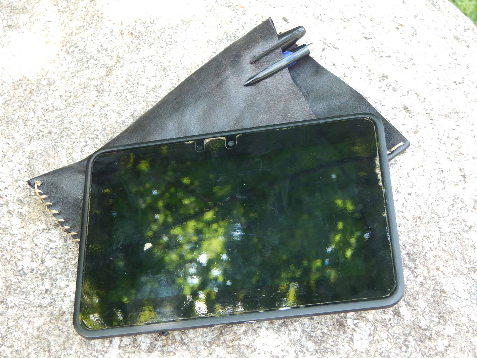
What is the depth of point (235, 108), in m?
0.61
